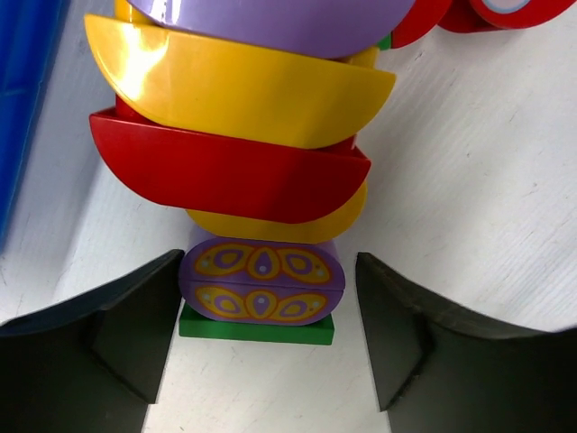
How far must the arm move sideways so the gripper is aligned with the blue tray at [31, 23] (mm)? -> Left by 75 mm.
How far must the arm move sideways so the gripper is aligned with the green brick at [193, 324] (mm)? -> Left by 25 mm.
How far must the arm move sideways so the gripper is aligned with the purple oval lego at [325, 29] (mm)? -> Right by 14 mm.
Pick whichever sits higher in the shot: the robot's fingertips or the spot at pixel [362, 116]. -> The spot at pixel [362, 116].
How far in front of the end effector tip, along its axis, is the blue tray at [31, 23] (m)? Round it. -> About 0.04 m.
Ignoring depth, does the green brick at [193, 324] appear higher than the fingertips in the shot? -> No.
